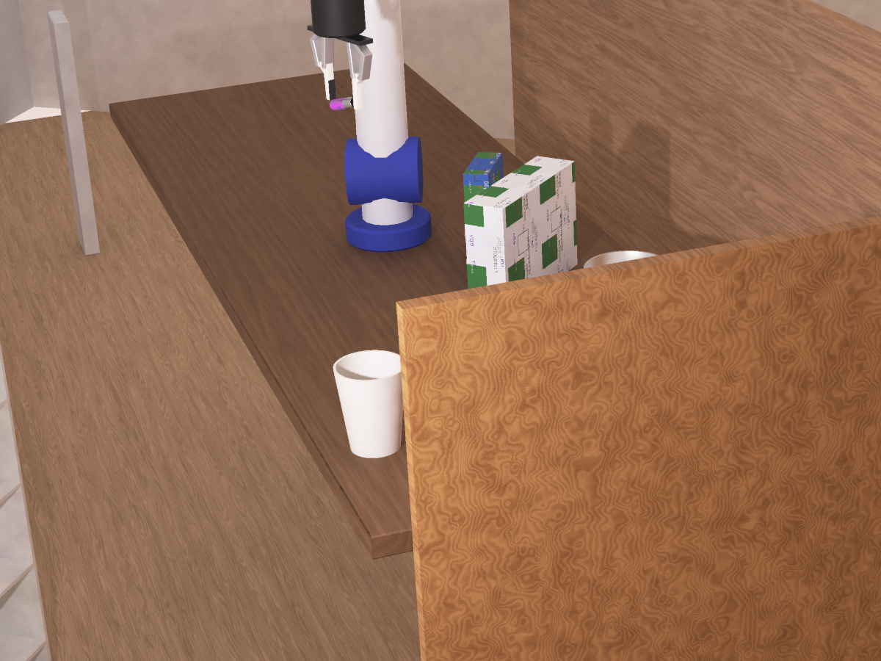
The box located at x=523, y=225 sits 2.7 m from the camera.
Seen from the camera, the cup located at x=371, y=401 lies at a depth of 2.3 m.
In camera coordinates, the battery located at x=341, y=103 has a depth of 2.5 m.
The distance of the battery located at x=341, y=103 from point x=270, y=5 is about 4.0 m.
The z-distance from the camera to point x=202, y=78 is 6.6 m.
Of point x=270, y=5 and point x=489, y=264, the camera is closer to point x=489, y=264.
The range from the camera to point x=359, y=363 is 2.4 m.
